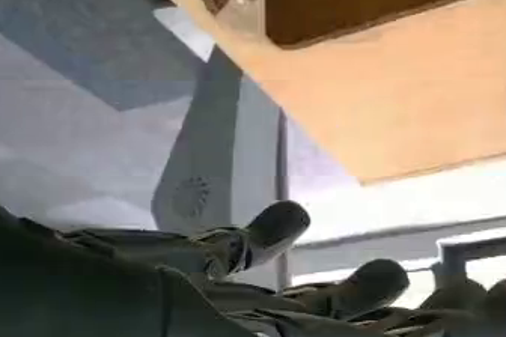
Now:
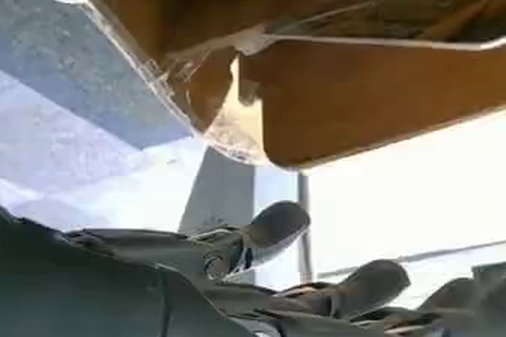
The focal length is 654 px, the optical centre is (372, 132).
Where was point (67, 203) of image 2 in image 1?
[43, 162]
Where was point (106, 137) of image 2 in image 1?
[87, 97]
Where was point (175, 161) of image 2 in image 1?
[153, 124]
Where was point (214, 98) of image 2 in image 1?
out of view
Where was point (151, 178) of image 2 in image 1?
[130, 137]
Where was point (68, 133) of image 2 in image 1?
[48, 90]
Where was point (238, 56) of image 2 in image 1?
out of view
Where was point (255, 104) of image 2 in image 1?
out of view
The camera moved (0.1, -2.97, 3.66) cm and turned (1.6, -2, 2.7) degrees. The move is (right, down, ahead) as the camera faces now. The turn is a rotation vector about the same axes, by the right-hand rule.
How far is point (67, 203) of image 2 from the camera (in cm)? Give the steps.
Same point in image 1: (43, 162)
Lens distortion: small
Corrected for the turn = (43, 162) rotated by (-1.6, 2, -2.7) degrees = (73, 194)
Disparity in y = 194 - 203 = -9 px, too small to triangulate
Estimated depth ≈ 231.9 cm
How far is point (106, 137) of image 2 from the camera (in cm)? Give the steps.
Same point in image 1: (87, 97)
Lens distortion: small
Corrected for the turn = (87, 97) rotated by (-1.6, 2, -2.7) degrees = (113, 128)
Disparity in y = 128 - 137 = -9 px, too small to triangulate
Estimated depth ≈ 193.6 cm
